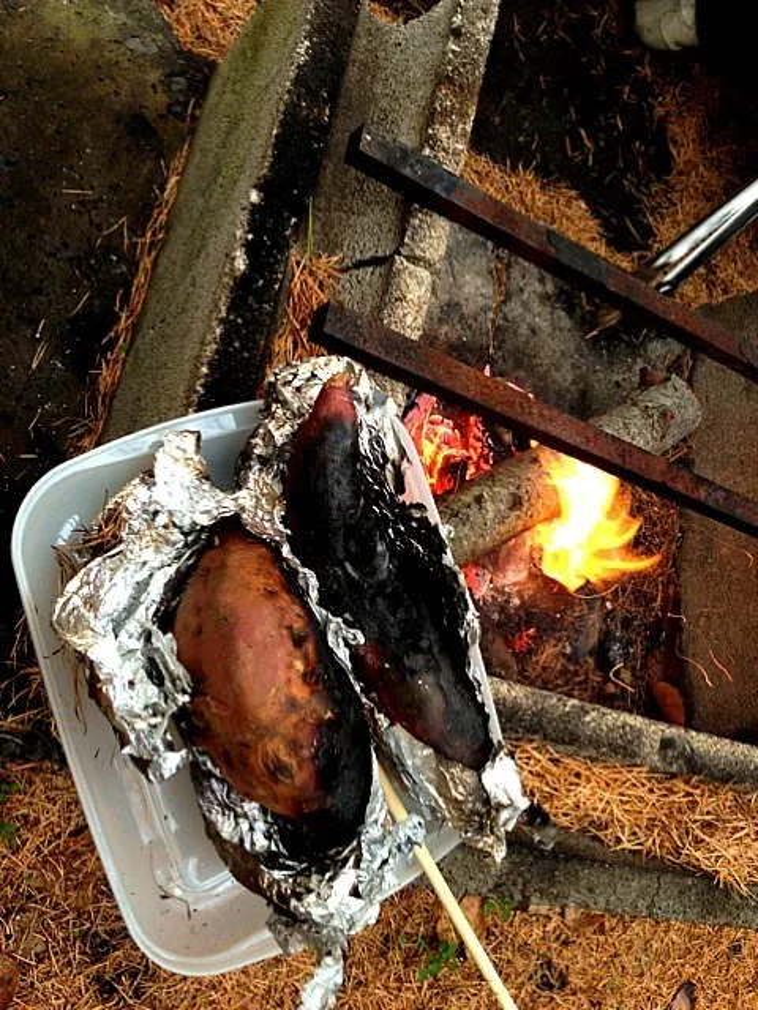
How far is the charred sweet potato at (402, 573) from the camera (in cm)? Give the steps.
Edges: (303, 422), (484, 766)
Physical size ≈ 18.0 cm
Size in pixels = sqrt((484 - 303)^2 + (766 - 422)^2) = 389 px
Focal length ≈ 1270 px
Depth = focal length * physical size / size in pixels = 1270 * 18.0 / 389 = 58.8 cm
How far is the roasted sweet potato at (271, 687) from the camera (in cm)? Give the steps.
Edges: (196, 562), (348, 843)
Physical size ≈ 13.7 cm
Size in pixels = sqrt((348 - 196)^2 + (843 - 562)^2) = 319 px
Depth = focal length * physical size / size in pixels = 1270 * 13.7 / 319 = 54.5 cm
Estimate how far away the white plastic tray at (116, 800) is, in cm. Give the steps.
Edges: (173, 419), (191, 978)
Physical size ≈ 27.4 cm
Size in pixels = sqrt((191 - 173)^2 + (978 - 419)^2) = 559 px
Depth = focal length * physical size / size in pixels = 1270 * 27.4 / 559 = 62.3 cm
